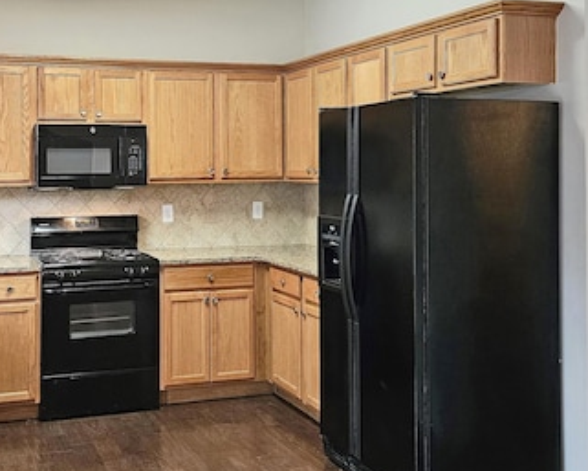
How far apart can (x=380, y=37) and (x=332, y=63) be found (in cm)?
62

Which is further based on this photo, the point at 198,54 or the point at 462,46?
the point at 198,54

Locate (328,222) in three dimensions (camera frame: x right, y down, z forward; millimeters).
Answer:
(164, -69, 3898)

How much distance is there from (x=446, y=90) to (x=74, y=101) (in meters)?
2.34

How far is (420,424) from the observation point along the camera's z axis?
3.34m

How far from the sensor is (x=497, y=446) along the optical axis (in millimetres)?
3453

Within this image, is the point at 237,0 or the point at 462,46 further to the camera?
the point at 237,0

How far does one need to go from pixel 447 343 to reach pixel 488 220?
1.78 ft

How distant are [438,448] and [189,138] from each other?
2.66 metres

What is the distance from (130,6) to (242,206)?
163cm

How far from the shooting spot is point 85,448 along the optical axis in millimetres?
4090

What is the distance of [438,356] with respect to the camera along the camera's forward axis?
11.0 feet

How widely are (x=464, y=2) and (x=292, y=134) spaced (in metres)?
1.63

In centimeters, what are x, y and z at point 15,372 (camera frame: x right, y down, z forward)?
(-163, 81, 439)

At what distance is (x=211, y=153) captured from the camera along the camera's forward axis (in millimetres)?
5190

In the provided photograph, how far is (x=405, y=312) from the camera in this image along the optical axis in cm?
338

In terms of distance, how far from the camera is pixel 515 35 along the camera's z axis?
11.1ft

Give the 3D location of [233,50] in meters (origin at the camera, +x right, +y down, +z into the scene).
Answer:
(-0.44, -1.34, 5.47)

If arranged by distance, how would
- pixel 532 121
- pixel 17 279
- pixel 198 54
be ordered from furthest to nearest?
pixel 198 54 → pixel 17 279 → pixel 532 121

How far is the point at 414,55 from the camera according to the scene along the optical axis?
391cm

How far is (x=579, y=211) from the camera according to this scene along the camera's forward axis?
347 centimetres

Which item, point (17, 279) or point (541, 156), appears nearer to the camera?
point (541, 156)

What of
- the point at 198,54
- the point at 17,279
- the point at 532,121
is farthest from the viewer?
the point at 198,54
